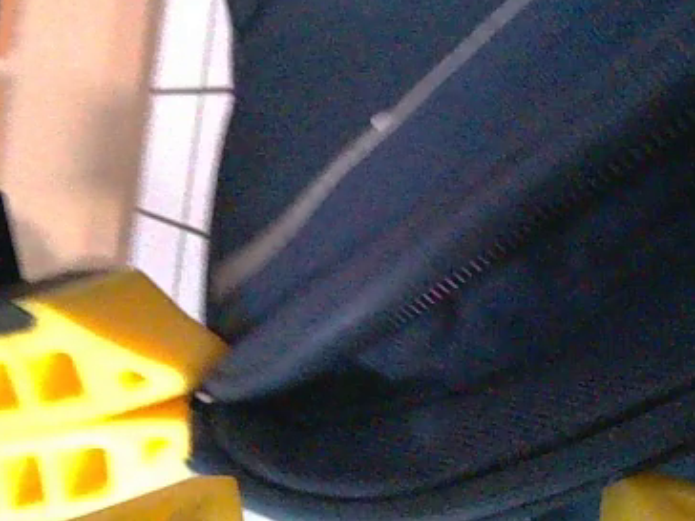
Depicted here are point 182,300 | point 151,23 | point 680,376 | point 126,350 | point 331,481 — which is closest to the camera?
point 680,376

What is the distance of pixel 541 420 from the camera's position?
0.327 feet

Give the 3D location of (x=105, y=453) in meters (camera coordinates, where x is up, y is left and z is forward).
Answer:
(-0.040, 0.050, 0.163)

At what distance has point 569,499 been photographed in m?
0.096

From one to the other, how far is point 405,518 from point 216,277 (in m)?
0.099

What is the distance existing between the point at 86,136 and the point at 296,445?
624mm

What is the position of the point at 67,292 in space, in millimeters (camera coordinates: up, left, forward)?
(-6, 57, 157)

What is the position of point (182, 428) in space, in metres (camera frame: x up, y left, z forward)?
(-0.033, 0.033, 0.154)

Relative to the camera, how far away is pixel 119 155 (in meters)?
0.701

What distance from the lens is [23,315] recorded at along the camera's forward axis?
15.2 cm

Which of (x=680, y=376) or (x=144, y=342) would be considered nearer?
(x=680, y=376)

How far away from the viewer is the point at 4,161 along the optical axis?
0.667m

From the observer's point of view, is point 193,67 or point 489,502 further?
point 193,67

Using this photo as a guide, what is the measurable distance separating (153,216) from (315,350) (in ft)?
1.658

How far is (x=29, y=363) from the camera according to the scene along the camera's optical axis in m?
0.154

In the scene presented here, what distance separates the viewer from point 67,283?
0.164m

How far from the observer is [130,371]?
154 mm

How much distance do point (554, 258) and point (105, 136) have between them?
0.653m

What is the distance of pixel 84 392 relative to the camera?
0.155m

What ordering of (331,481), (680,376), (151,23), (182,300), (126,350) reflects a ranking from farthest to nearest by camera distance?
1. (151,23)
2. (182,300)
3. (126,350)
4. (331,481)
5. (680,376)

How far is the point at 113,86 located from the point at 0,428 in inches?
23.39

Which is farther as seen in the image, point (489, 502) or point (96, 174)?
point (96, 174)

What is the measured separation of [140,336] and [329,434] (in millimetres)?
48
